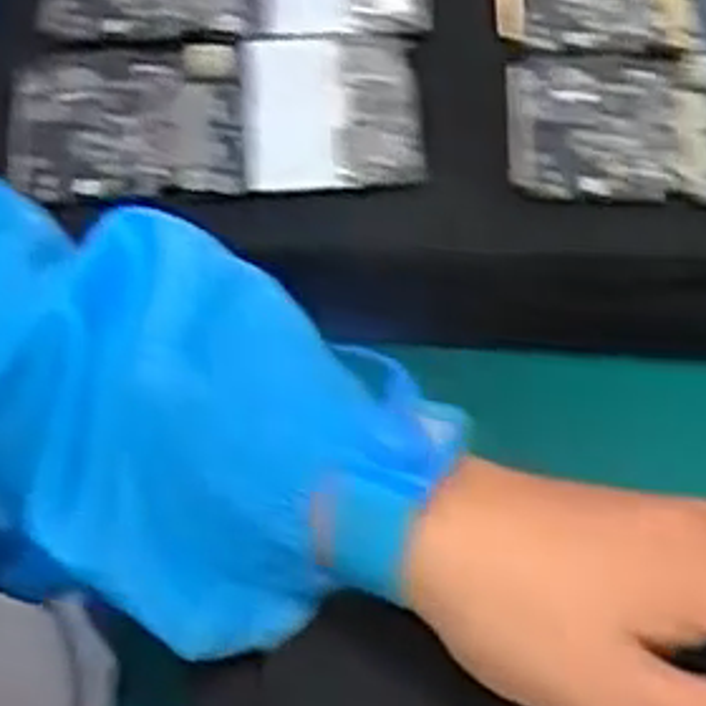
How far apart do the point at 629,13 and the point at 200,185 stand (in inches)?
6.45

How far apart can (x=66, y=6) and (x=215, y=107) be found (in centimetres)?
6.9

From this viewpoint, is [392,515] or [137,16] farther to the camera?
[137,16]

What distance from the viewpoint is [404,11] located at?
0.51m

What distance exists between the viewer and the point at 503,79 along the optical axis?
0.49 metres

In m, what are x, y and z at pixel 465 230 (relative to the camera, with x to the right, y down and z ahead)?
(0.036, -0.039, 0.461)

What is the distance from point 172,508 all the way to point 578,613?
107mm

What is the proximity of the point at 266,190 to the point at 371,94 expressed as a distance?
0.177ft

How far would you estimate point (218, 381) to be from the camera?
372 millimetres

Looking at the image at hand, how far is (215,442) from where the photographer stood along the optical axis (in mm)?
366

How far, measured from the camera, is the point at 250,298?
0.38 metres

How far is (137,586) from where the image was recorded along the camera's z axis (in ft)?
1.21

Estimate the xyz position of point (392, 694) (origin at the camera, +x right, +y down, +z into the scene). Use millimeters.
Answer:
(10, 94, 384)

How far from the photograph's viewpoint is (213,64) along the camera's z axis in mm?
496

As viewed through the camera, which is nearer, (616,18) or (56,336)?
(56,336)

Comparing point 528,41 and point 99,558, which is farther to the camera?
point 528,41

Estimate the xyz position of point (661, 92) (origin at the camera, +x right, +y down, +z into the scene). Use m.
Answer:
(0.106, -0.089, 0.490)

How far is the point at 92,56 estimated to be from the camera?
19.55 inches

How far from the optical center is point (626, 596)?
346mm

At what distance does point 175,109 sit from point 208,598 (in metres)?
0.18
